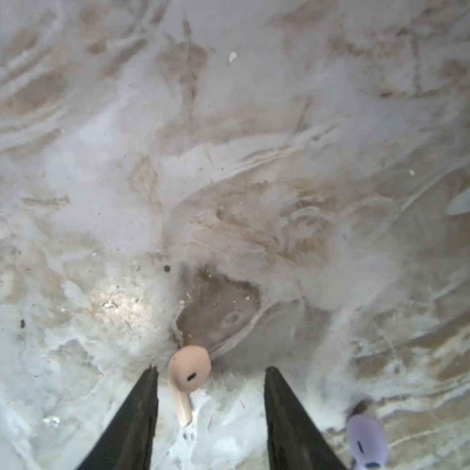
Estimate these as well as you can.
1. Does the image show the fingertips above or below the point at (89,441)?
In the image, the fingertips are above the point at (89,441).
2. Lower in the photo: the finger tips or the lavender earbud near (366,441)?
The lavender earbud near (366,441) is lower in the photo.
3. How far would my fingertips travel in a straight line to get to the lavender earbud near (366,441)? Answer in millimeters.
The lavender earbud near (366,441) is located 66 millimetres from the end effector's fingertips.
